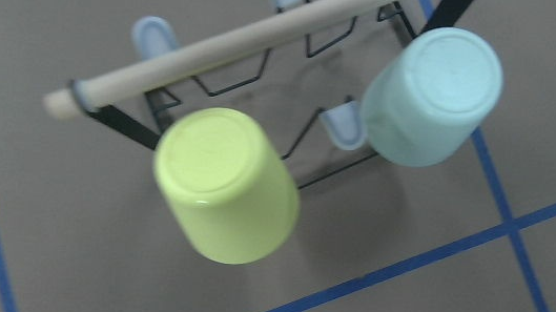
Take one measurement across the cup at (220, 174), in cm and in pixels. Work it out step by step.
True size: about 9.9 cm
Edge pixels: (186, 115), (266, 254)
Size in the image = sqrt((266 - 186)^2 + (254 - 115)^2) = 160 px
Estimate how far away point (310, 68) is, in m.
0.439
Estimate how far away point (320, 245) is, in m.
0.417
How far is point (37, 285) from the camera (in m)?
0.402
